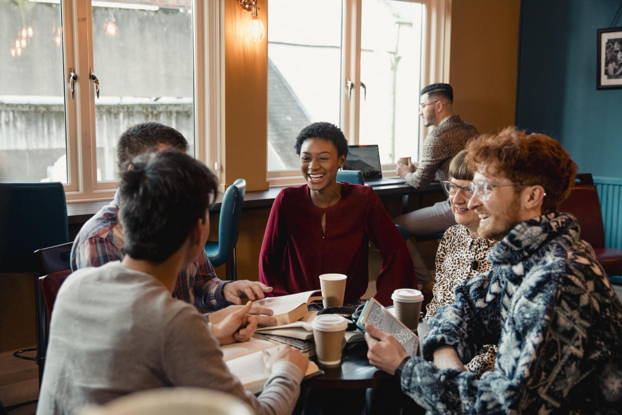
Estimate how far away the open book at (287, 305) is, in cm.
164.3
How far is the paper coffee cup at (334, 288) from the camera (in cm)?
174.3
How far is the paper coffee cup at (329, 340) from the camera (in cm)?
138.5
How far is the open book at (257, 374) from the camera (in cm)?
134.0
